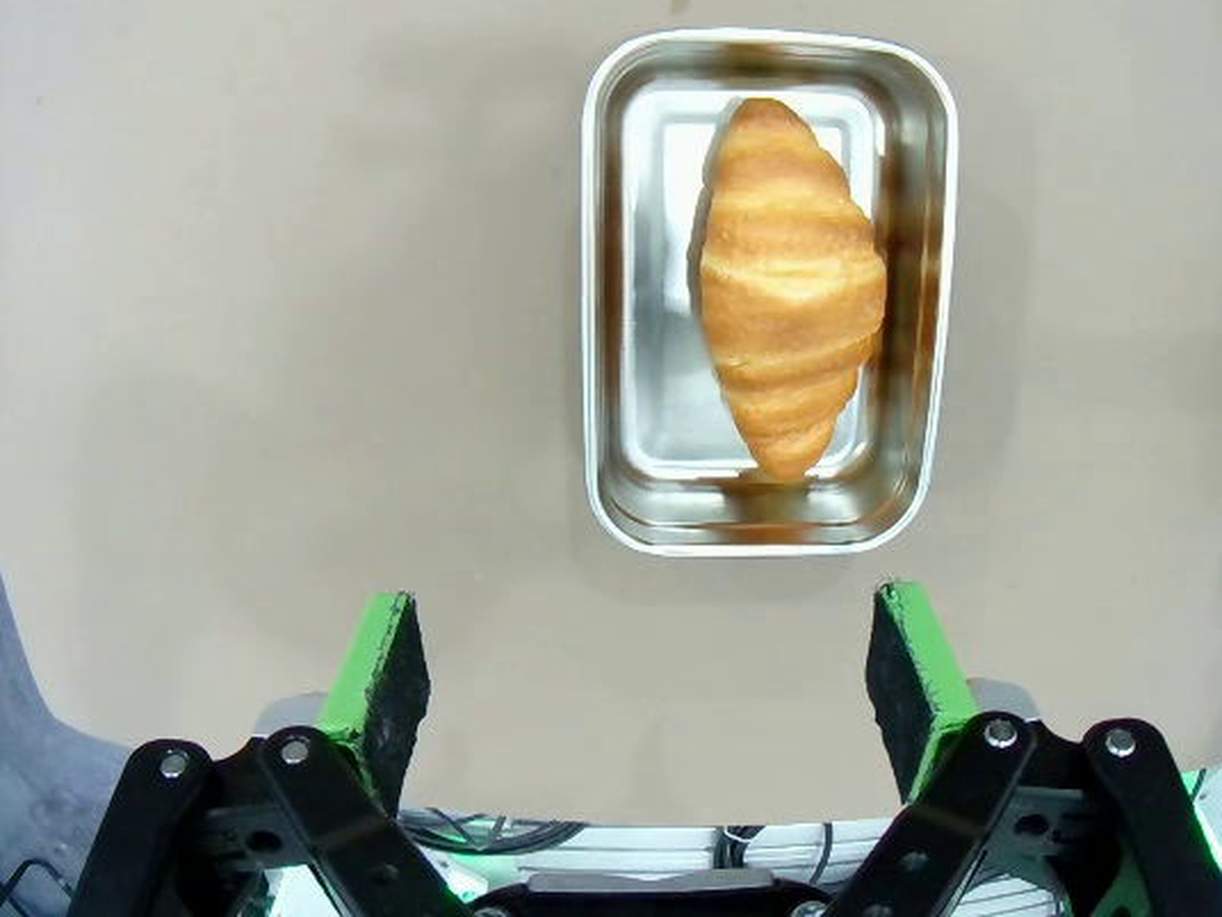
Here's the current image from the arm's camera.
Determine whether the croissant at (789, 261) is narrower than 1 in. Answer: Nope.
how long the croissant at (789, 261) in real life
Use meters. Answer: Approximately 0.140 m.
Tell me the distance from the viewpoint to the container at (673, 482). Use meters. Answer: Approximately 0.350 m.
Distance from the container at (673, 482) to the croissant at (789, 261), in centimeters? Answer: Approximately 11.6 cm.
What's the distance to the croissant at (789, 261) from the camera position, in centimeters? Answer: Approximately 28.0 cm.
